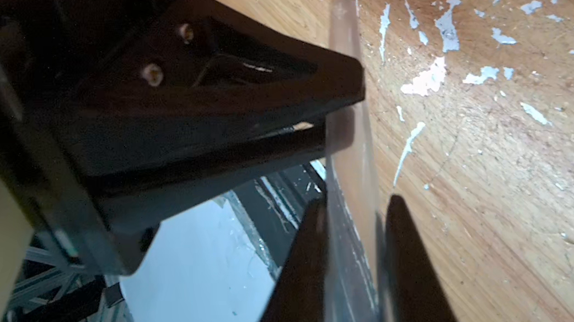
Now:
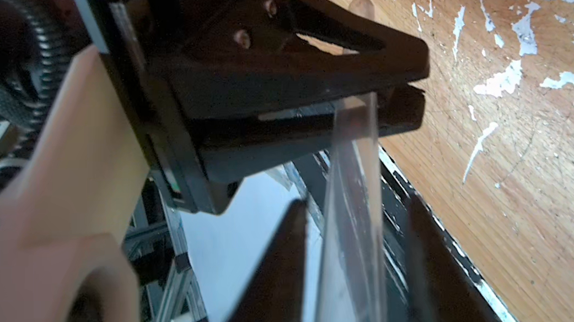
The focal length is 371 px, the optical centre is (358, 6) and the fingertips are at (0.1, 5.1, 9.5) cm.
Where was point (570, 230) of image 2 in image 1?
[496, 227]
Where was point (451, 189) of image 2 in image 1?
[382, 194]
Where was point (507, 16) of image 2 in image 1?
[430, 12]
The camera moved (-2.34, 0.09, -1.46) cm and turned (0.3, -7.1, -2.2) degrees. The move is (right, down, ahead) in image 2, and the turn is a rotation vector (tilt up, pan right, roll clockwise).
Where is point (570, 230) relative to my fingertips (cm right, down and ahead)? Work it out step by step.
Match in image 1: (496, 227)
Lens distortion: small
Without the rotation = (496, 227) rotated by (-0.3, 7.1, 2.2) degrees = (542, 248)
Shift in x = 542 − 570 = -28 px
Pixels from centre = 542 − 358 = 184 px
Depth = (focal length × move right − pixels from centre × move ahead) ÷ shift = (371 × (-2.34) − 184 × (-1.46)) ÷ (-28) = (-868.14 − (-268.64)) ÷ (-28) = -599.5 ÷ (-28) = 21.4 cm
Right of the camera ≈ 12.3 cm
Down from the camera ≈ 12.1 cm
Offset = (right, down, depth) − fingertips = (12.3, 12.1, 21.4) − (0.1, 5.1, 9.5) = (12.2, 7.0, 11.9) cm
Between the fingers? no
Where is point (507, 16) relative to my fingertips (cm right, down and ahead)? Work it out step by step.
Match in image 1: (430, 12)
Lens distortion: small
Without the rotation = (430, 12) rotated by (-0.3, 7.1, 2.2) degrees = (479, 18)
Shift in x = 479 − 507 = -28 px
Pixels from centre = 479 − 358 = 121 px
Depth = (focal length × move right − pixels from centre × move ahead) ÷ shift = (371 × (-2.34) − 121 × (-1.46)) ÷ (-28) = (-868.14 − (-176.66)) ÷ (-28) = -691.48 ÷ (-28) = 24.7 cm
Right of the camera = (x − centre x) × depth ÷ focal length = (507 − 358) × 24.7 ÷ 371 = 9.9 cm
Down from the camera = (y − centre y) × depth ÷ focal length = (16 − 6) × 24.7 ÷ 371 = 0.7 cm
Offset = (right, down, depth) − fingertips = (9.9, 0.7, 24.7) − (0.1, 5.1, 9.5) = (9.8, -4.4, 15.2) cm
Between the fingers? no
